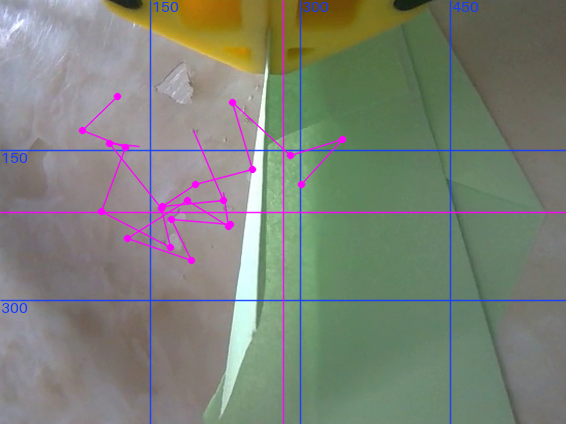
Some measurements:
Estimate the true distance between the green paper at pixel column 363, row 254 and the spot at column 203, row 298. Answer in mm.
68

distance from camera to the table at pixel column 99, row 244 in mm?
180

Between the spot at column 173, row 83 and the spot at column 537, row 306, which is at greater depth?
spot at column 173, row 83

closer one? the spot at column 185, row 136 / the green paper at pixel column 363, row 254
green paper at pixel column 363, row 254

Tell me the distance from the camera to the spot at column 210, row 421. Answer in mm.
166

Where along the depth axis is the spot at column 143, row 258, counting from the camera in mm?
166

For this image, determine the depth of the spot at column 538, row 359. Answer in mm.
98

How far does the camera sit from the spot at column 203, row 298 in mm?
152

